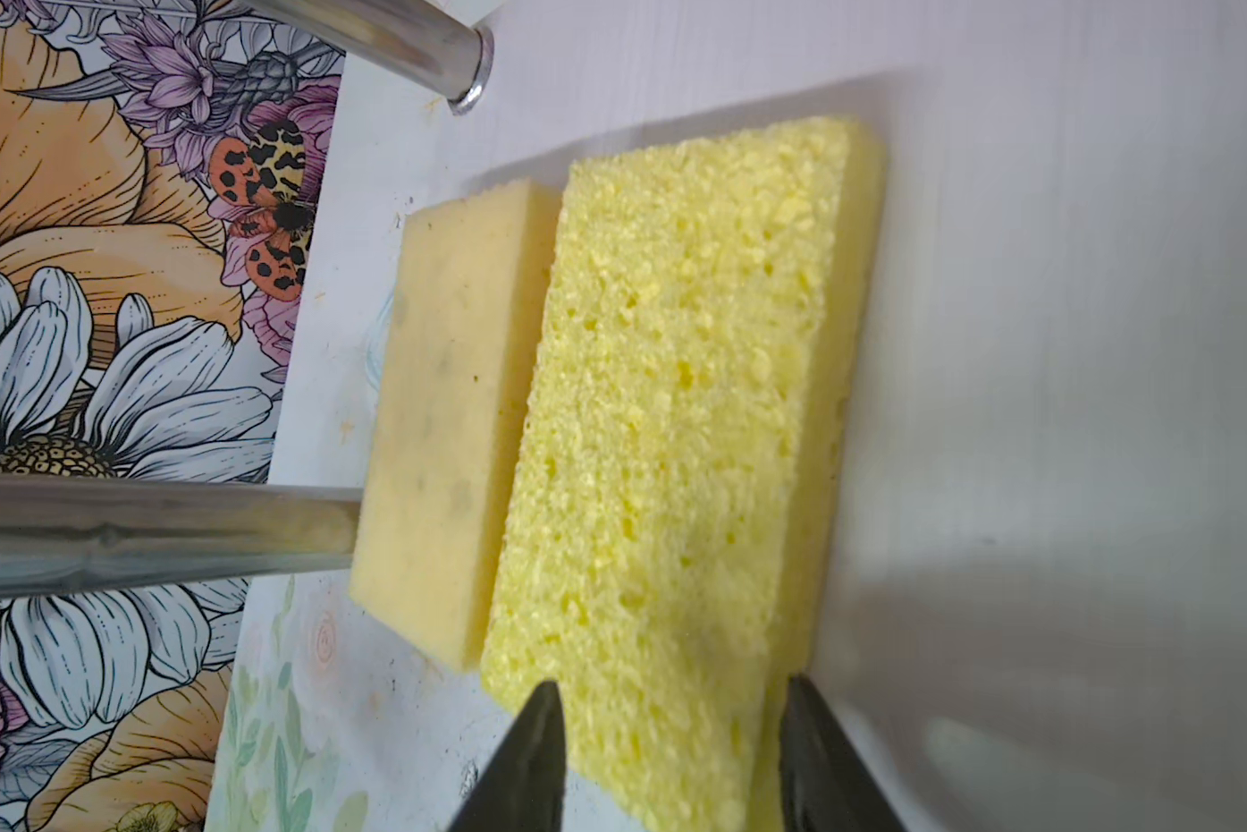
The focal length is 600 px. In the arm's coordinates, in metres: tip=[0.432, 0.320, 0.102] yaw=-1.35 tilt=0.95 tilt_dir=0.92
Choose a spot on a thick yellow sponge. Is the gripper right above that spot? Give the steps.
Thick yellow sponge: pixel (661, 569)
Spot straight below the gripper: (717, 688)
Gap right in the picture ~ -0.014 m
Gap up in the picture ~ 0.017 m
Picture right, in the arm's axes = (cos(yaw), sin(yaw)) = (cos(-1.35), sin(-1.35)) = (0.219, -0.976)
Picture up, in the arm's axes = (-sin(yaw), cos(yaw)) = (0.976, 0.219)
Move = gap right * picture right + gap up * picture up = -0.014 * (0.219, -0.976) + 0.017 * (0.976, 0.219) = (0.014, 0.017) m
Goal = tip + move = (0.432, 0.320) + (0.014, 0.017) = (0.446, 0.337) m
Distance to move = sqrt(0.014**2 + 0.017**2) = 0.022 m
Lined up (within 0.02 m)? 0.022 >= 0.02, so no
